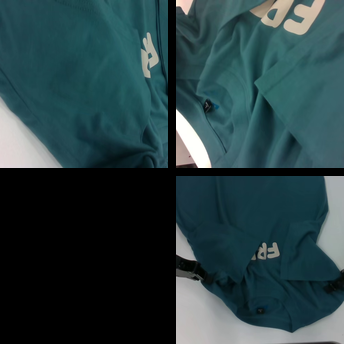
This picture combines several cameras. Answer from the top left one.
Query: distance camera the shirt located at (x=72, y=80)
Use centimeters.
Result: 19.4 cm
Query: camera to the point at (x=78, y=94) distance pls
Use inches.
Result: 7.7 in
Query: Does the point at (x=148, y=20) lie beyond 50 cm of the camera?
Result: No
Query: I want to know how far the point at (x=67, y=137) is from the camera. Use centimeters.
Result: 19.0 cm
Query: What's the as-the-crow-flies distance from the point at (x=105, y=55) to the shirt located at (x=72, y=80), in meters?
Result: 0.047 m
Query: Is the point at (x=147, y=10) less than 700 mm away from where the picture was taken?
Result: Yes
